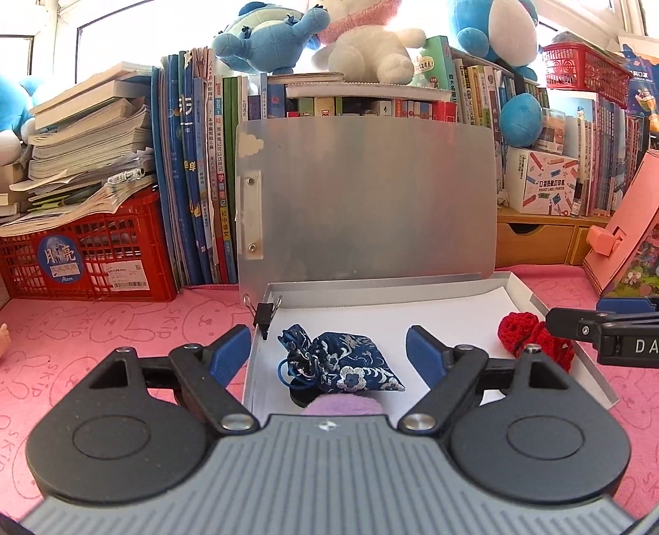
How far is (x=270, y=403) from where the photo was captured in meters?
0.22

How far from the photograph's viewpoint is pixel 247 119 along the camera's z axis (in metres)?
0.32

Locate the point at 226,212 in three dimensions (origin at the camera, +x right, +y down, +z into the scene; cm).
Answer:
(-12.2, -5.5, 35.1)

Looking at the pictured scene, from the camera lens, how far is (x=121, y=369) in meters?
0.08

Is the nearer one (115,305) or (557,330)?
(557,330)

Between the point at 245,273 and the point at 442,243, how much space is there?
234 mm

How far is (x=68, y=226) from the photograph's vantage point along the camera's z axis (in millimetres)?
296

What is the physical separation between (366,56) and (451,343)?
1.203 feet

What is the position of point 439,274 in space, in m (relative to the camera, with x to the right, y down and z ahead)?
(0.134, 0.019, 0.360)

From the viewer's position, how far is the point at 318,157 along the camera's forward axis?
0.34 metres

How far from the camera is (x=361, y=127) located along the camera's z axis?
0.33 m

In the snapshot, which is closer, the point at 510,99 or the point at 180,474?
the point at 180,474

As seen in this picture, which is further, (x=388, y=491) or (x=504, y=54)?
(x=504, y=54)

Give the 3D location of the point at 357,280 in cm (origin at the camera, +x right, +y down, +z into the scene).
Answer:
(3.1, 2.3, 33.5)

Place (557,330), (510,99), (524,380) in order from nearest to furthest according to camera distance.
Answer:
(524,380)
(557,330)
(510,99)

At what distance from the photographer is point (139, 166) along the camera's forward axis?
0.27 m

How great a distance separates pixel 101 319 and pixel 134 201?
0.519 ft

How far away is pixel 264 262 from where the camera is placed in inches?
13.43

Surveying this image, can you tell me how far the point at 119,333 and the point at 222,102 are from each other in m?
0.29

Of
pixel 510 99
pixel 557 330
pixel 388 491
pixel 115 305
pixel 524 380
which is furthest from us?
pixel 510 99

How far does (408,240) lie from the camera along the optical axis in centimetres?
35.4

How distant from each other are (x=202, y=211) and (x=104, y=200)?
0.430 ft

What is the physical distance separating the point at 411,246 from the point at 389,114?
168mm
